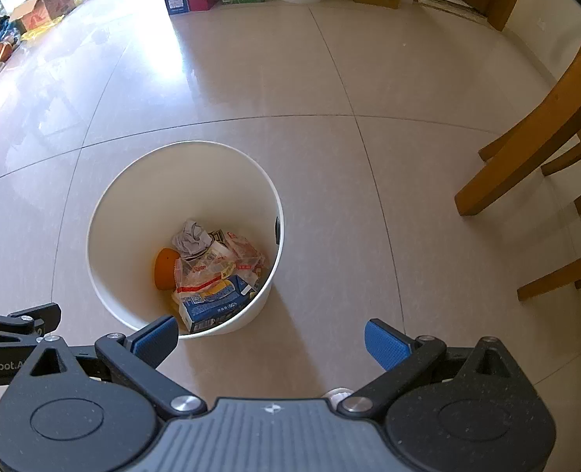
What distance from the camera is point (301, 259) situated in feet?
1.609

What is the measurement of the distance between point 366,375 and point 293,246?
10.09 inches

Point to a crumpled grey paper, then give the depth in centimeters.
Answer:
(191, 237), 42.6 centimeters

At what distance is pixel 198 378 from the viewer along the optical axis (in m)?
0.393

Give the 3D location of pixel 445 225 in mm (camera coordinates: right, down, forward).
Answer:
(338, -29, 565)

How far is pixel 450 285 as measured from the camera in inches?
20.28

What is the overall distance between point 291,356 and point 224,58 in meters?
0.749

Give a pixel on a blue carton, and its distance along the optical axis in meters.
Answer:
(212, 303), 0.379 meters

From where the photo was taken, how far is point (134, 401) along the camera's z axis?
4.9 cm

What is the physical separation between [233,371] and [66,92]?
0.901m

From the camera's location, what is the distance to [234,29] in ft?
2.432

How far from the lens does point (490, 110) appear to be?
2.567 feet

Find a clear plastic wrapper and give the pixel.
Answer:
[243,253]

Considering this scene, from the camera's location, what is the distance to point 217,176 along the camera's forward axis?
36.8 centimetres

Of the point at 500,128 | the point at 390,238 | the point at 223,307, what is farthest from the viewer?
the point at 500,128

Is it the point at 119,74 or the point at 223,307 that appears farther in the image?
the point at 119,74

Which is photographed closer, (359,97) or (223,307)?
(223,307)

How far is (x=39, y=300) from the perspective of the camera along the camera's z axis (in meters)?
0.403

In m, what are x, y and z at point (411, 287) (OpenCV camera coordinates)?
(0.228, 0.093, 0.501)

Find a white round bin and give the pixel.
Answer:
(102, 207)

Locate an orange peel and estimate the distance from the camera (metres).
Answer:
(164, 267), 0.418 metres

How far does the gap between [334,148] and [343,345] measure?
393mm
